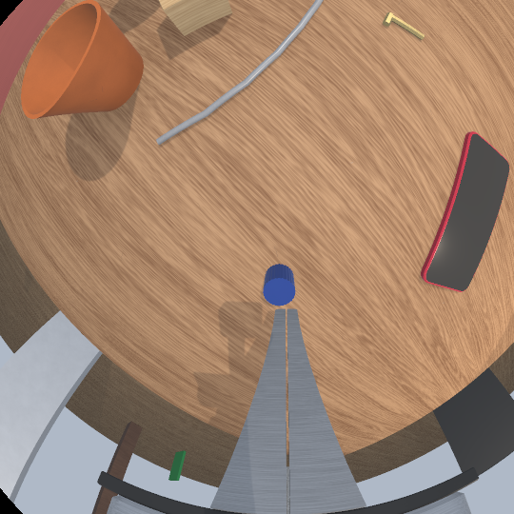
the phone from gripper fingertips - 19 centimetres.
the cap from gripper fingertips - 2 centimetres.
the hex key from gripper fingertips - 25 centimetres.
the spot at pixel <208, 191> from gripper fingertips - 11 centimetres.
